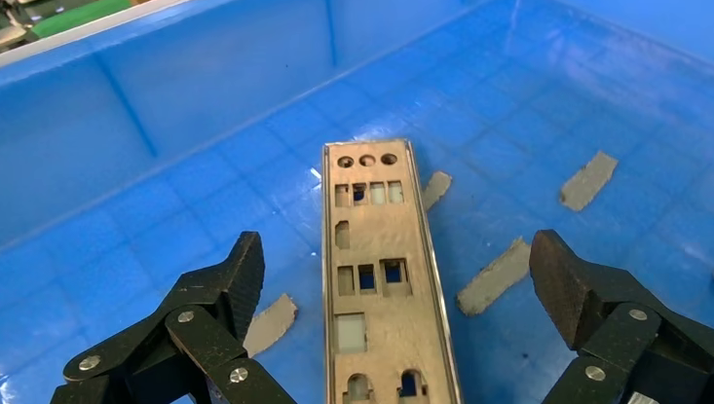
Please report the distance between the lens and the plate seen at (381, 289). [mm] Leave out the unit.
171
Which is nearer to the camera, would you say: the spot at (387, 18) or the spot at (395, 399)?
spot at (395, 399)
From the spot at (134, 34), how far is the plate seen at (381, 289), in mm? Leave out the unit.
157
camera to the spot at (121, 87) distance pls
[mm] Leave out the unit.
201
